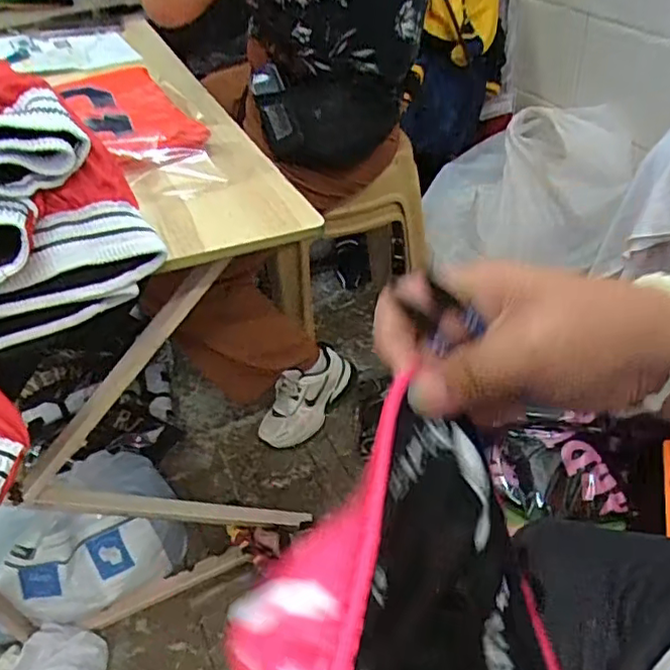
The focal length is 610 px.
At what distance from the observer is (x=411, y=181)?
1.199 metres

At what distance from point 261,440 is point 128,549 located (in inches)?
13.66

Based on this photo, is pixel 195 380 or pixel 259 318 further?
pixel 195 380

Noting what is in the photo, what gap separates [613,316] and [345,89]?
2.331 ft

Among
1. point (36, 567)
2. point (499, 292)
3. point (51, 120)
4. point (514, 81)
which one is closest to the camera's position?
point (499, 292)

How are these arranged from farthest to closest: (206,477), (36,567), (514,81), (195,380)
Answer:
(514,81) → (195,380) → (206,477) → (36,567)

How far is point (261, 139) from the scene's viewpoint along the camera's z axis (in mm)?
966

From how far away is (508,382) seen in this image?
0.814ft

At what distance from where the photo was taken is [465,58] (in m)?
1.387

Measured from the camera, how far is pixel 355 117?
0.914 m

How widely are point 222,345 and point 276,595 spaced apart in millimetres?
917

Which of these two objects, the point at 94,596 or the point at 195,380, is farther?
the point at 195,380

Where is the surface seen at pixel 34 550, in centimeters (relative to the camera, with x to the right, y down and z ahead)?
(-43.1, 30.9, 87.0)

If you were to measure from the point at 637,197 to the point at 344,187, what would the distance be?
444 mm

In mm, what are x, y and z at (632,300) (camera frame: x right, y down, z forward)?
(127, -15, 259)

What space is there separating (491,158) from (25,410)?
121.8cm

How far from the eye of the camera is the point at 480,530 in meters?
0.274

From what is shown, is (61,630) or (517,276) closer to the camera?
(517,276)

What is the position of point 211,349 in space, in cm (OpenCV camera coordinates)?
(-22.6, 2.7, 110.9)

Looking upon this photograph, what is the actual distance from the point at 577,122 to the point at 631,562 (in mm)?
1027

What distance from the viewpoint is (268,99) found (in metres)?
0.938

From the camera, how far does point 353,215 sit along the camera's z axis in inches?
43.56

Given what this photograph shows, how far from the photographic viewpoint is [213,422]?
52.05 inches
